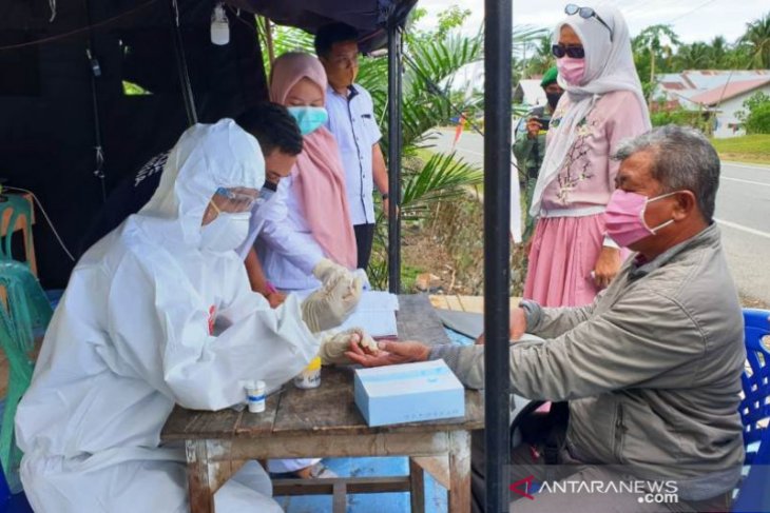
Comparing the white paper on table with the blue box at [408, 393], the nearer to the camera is the blue box.
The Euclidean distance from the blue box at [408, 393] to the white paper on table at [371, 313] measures 58 centimeters.
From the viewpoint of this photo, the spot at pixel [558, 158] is 300 centimeters away.
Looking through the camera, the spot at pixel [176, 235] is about 209 centimeters away.
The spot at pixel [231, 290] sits 229 centimeters from the camera.
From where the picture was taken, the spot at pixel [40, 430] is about 205 centimeters away.
